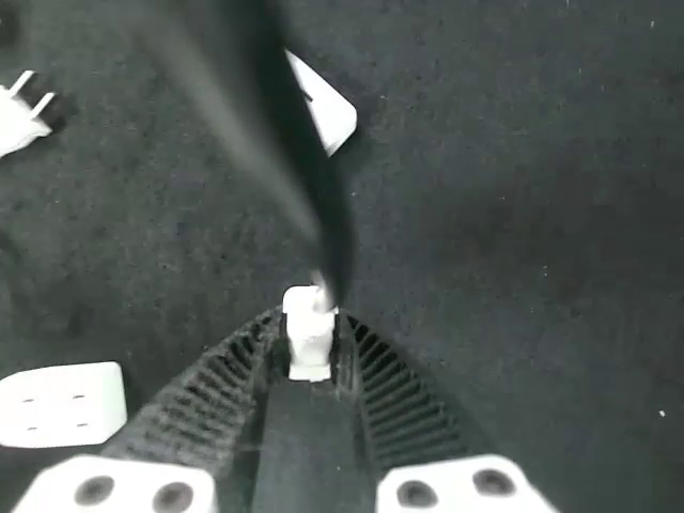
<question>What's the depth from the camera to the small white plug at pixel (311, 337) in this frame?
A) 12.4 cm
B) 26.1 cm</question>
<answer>A</answer>
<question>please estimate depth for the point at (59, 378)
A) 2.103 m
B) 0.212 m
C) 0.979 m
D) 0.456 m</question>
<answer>B</answer>
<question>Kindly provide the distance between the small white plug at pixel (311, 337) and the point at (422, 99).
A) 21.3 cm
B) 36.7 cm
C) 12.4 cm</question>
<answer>C</answer>
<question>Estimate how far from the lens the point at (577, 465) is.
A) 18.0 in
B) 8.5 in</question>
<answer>B</answer>
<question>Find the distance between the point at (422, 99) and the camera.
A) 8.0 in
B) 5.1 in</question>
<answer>A</answer>
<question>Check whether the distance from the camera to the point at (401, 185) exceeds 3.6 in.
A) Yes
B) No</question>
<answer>A</answer>
